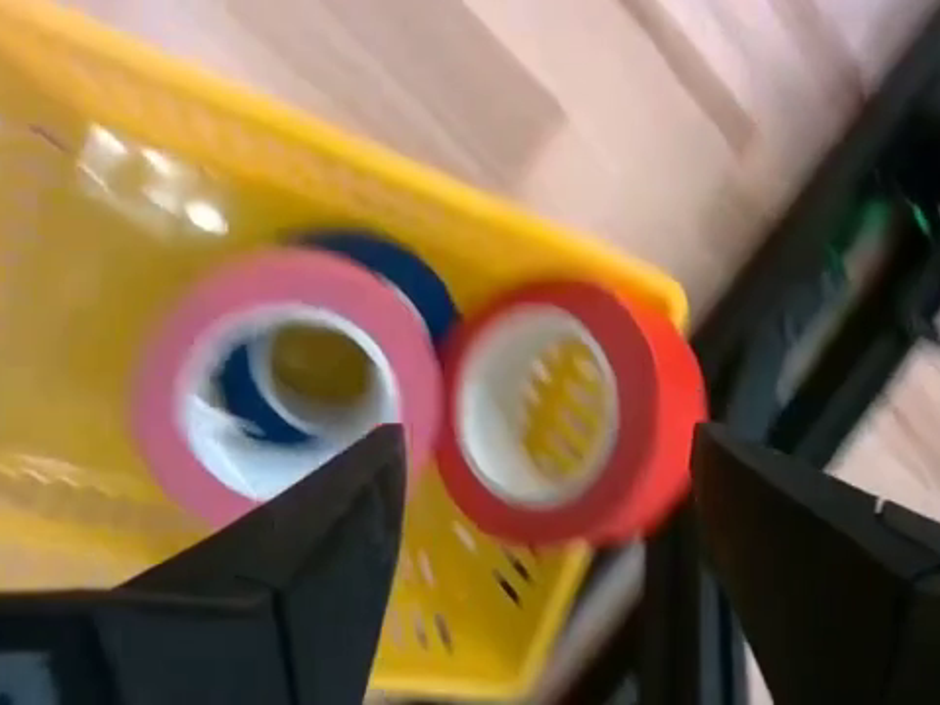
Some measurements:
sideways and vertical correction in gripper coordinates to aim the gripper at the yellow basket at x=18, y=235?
left: 12.6 centimetres / up: 2.9 centimetres
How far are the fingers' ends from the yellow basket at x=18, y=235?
14.0 centimetres
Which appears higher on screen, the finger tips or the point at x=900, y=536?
the finger tips
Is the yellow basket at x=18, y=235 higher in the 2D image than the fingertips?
yes
